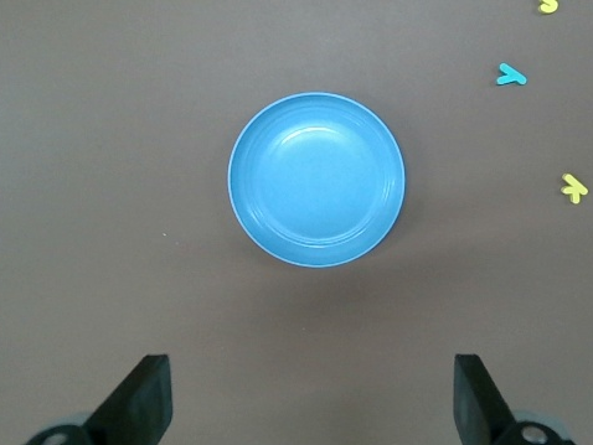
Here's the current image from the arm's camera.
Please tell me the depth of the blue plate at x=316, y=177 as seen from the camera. 55.3 centimeters, roughly.
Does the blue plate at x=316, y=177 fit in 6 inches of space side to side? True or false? False.
